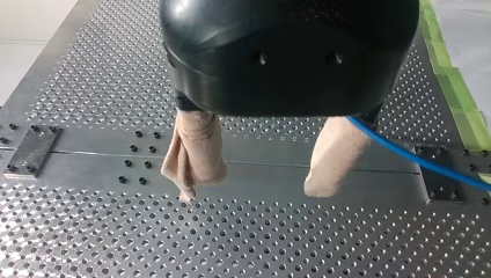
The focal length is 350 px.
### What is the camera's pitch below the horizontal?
~49°

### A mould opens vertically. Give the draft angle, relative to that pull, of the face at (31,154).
~87°

